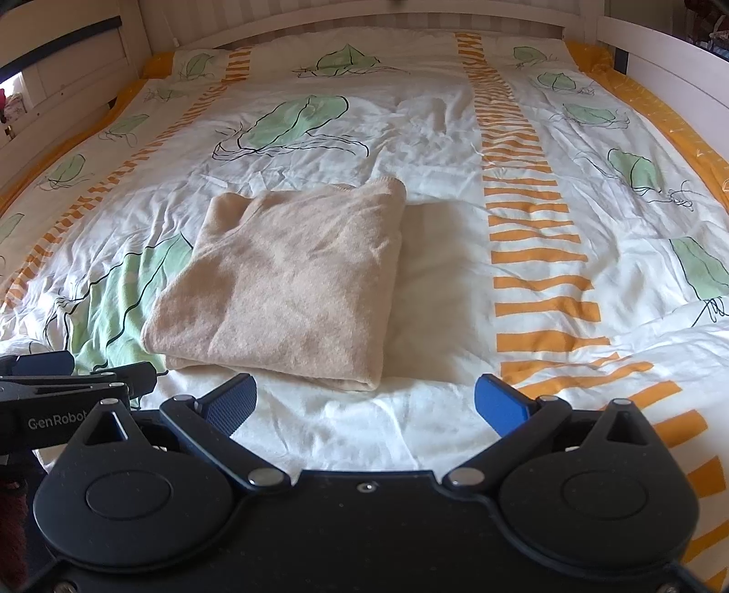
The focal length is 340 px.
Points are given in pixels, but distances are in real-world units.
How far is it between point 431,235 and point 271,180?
267 millimetres

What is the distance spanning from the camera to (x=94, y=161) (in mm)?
650

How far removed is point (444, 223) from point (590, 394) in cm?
23.4

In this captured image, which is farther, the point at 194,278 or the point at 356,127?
the point at 356,127

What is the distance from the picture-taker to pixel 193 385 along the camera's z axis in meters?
0.25

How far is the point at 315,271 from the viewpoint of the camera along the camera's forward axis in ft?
0.83

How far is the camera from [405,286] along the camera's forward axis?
288mm

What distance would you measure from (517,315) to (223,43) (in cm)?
150.6

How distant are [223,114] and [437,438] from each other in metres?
0.94

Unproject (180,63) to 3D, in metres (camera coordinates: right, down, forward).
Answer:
(-0.783, -0.980, 1.005)

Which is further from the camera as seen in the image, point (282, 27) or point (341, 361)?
point (282, 27)

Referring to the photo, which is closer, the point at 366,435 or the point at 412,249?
the point at 366,435

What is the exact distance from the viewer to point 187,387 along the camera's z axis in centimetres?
24.7

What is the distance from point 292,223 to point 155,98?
1.10 meters

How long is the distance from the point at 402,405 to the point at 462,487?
15.2 centimetres

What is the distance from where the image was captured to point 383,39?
0.95 meters

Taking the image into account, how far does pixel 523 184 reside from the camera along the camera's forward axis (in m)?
0.38

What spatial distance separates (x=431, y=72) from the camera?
2.594ft

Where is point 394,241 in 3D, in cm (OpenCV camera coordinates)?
(2.3, -4.8, 28.4)

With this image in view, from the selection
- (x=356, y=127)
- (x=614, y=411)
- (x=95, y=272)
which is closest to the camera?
(x=614, y=411)

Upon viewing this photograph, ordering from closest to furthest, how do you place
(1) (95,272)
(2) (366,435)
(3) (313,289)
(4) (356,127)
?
(2) (366,435), (3) (313,289), (1) (95,272), (4) (356,127)

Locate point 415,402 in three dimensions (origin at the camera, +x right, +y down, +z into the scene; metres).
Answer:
(0.029, 0.064, 0.201)

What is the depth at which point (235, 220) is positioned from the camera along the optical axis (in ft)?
1.08
